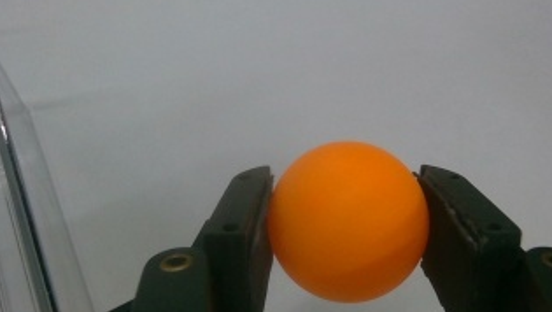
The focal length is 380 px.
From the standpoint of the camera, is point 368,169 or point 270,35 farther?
point 270,35

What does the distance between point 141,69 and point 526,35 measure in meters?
0.340

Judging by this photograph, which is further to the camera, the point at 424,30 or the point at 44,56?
the point at 424,30

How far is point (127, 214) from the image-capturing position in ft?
0.621

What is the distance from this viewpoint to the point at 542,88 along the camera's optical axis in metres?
0.300

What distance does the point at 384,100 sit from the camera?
0.860ft

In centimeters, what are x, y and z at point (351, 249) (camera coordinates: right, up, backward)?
(1.6, -1.9, -7.7)

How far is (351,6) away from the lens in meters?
0.322

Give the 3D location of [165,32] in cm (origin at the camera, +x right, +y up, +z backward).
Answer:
(-7.3, 8.3, -26.7)

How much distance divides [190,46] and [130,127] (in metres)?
0.075

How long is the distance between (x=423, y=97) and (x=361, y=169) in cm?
21.6

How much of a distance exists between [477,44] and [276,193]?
0.309 metres

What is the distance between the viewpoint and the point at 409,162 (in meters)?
0.234

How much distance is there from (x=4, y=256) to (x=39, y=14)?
0.161 metres

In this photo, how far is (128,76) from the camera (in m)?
0.240

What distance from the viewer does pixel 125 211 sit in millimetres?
190

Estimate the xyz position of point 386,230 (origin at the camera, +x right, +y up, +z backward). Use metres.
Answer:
(0.023, -0.015, -0.077)

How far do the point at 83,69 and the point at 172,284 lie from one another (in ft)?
0.695

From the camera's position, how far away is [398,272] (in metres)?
0.079

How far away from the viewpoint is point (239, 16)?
0.289 m

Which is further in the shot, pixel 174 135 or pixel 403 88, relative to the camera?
pixel 403 88

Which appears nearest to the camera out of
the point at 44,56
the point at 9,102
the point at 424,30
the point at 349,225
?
the point at 349,225

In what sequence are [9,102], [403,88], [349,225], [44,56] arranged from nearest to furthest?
[349,225]
[9,102]
[44,56]
[403,88]
